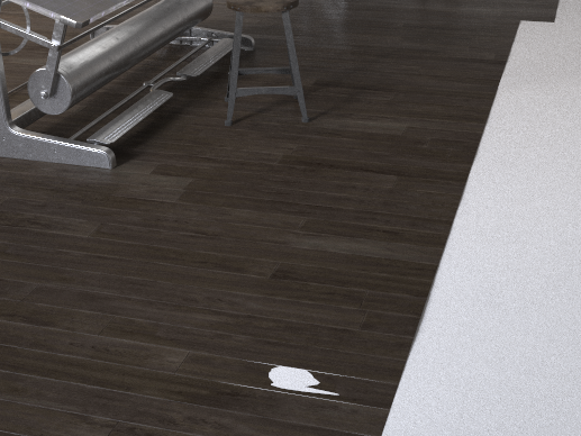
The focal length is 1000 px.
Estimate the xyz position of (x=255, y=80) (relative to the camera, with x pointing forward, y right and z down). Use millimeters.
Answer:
(4888, -172, -681)

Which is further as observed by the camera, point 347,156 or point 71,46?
point 71,46

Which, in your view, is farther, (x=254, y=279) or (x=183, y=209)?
(x=183, y=209)

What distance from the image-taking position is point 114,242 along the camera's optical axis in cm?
332

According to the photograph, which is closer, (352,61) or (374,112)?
(374,112)

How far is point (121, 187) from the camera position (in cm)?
372

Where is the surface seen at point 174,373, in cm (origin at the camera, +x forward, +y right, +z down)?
(263, -30, 40)

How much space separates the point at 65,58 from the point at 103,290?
1344 millimetres

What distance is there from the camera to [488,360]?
2.66m

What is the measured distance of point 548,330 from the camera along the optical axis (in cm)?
279

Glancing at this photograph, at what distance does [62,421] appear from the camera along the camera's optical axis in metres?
2.45

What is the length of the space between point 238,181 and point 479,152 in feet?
3.25

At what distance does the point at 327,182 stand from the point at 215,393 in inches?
53.4

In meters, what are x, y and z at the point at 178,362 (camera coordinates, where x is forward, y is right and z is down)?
(2.68, -0.30, 0.38)

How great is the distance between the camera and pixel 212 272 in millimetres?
3119

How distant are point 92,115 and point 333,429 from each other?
247cm

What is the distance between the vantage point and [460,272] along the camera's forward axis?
310 centimetres

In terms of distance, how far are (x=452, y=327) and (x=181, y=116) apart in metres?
2.02

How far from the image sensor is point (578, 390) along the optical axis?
2.54m

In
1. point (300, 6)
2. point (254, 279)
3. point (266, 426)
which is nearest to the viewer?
point (266, 426)

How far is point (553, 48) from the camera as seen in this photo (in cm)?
532

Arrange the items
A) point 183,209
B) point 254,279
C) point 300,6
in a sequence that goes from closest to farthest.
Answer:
point 254,279 → point 183,209 → point 300,6

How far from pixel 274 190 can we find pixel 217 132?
0.67 metres
